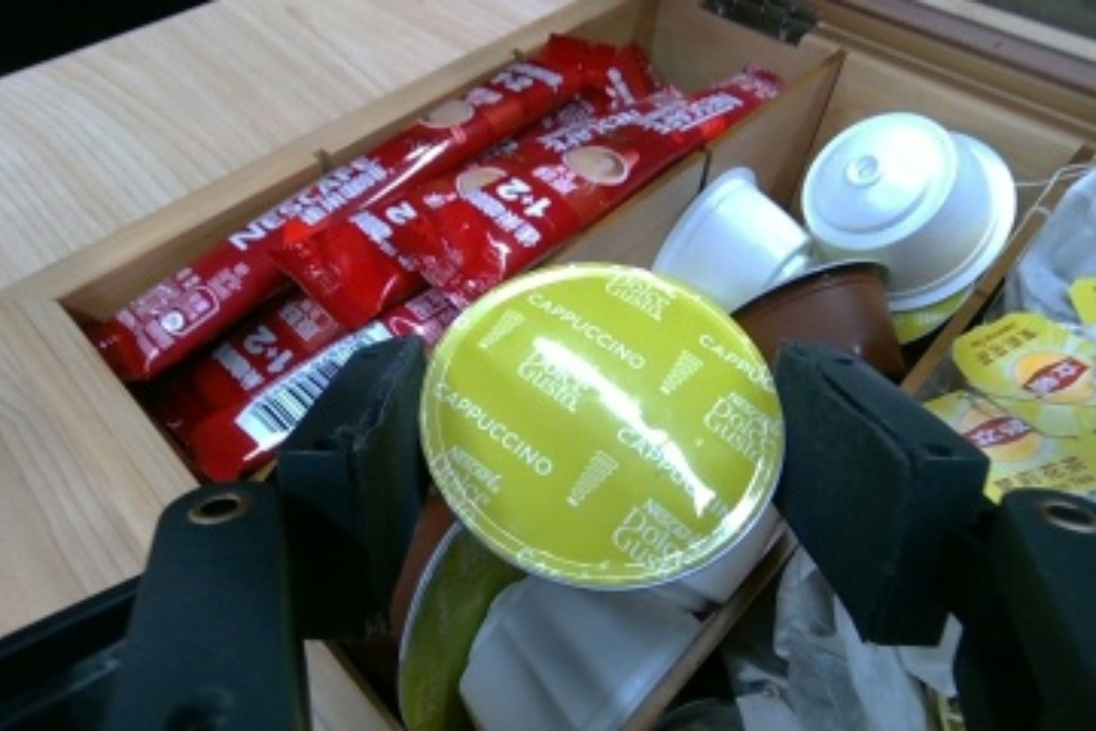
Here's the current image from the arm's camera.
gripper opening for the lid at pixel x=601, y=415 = 4.6 centimeters
